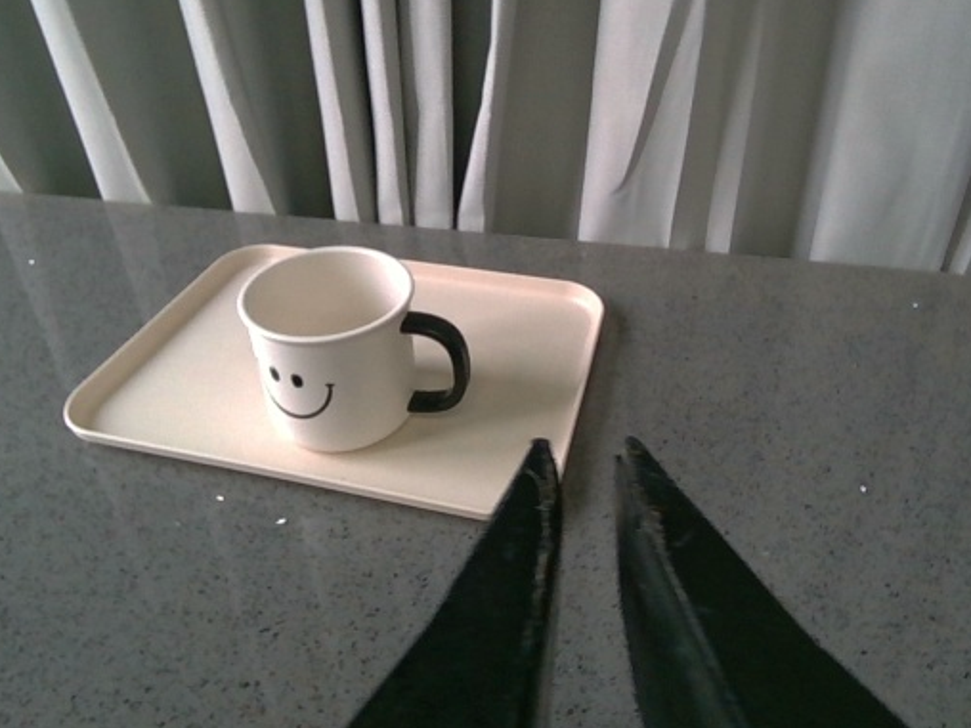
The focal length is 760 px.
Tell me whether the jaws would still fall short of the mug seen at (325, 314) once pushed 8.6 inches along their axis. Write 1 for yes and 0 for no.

1

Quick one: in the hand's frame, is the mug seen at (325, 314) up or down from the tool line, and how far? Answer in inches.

down by 7.0 inches

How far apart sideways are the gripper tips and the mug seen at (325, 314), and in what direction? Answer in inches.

left by 5.2 inches

